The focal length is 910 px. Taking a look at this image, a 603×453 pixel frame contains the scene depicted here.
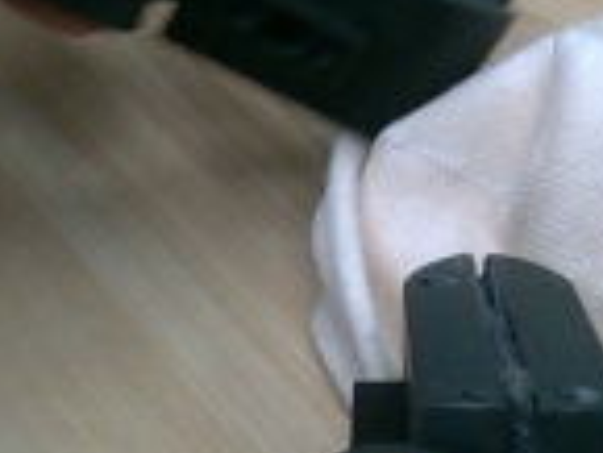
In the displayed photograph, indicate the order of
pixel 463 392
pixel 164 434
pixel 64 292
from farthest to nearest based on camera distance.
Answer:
pixel 64 292
pixel 164 434
pixel 463 392

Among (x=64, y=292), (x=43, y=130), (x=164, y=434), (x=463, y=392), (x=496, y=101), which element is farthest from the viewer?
(x=43, y=130)

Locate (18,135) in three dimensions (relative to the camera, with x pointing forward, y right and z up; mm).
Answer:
(169, -49, 16)

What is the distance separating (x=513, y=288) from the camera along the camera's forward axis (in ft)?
0.276

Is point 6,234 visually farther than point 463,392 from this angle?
Yes

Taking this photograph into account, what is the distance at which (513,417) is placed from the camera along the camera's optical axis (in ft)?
0.227

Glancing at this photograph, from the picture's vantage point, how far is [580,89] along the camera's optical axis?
96 millimetres

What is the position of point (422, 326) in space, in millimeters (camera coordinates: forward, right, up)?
(81, 11, -9)

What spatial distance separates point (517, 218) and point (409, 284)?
1.7 cm

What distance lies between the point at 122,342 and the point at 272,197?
0.102ft

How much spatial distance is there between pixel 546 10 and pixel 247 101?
0.169ft

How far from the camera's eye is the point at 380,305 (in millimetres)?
100

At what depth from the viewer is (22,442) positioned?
12.9 cm

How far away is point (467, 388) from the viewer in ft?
0.234

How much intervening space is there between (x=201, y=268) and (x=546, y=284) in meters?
0.065

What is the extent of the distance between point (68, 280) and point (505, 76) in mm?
77

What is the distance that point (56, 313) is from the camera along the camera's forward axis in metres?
0.141

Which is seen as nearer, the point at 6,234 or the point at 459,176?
the point at 459,176

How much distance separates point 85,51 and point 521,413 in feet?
0.427

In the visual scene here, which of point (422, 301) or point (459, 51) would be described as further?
point (459, 51)

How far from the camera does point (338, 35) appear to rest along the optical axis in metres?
0.114

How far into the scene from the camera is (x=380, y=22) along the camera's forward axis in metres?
0.114

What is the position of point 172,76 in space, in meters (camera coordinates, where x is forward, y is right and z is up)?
(0.165, -0.022, 0.026)
